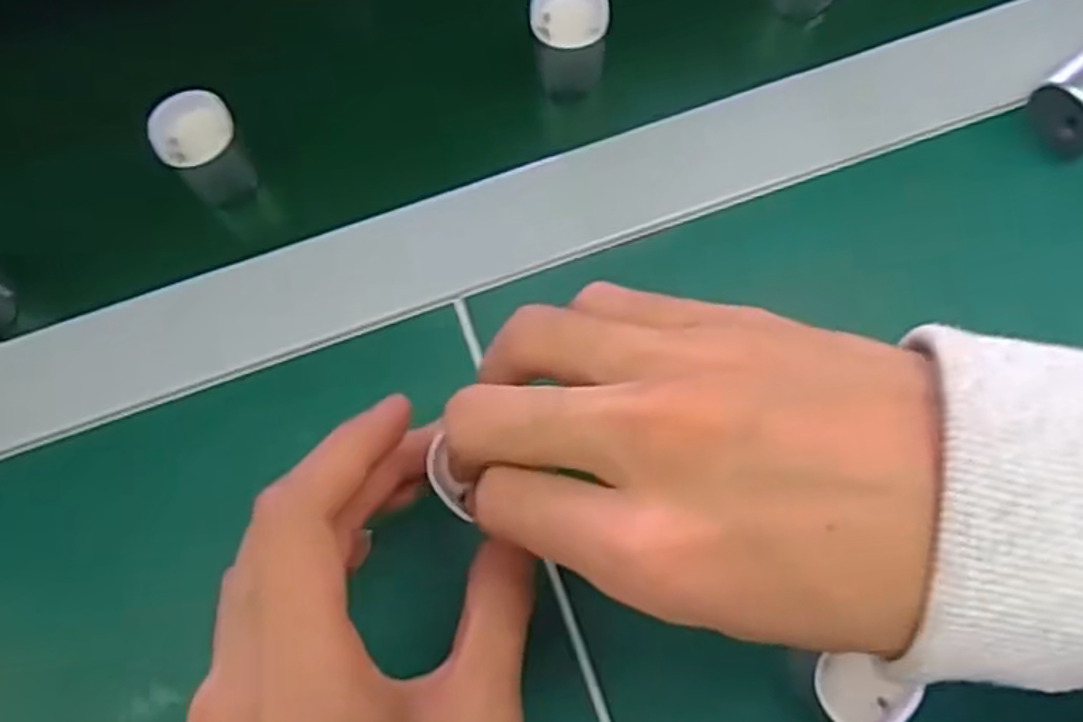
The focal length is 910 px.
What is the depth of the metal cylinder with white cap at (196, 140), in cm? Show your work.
Opposite edges: (176, 92), (222, 206)
Real size: about 4.7 cm
Size in pixels = sqrt((222 - 176)^2 + (206 - 92)^2) = 123 px
Depth = focal length * real size / size in pixels = 910 * 4.7 / 123 = 34.8 cm
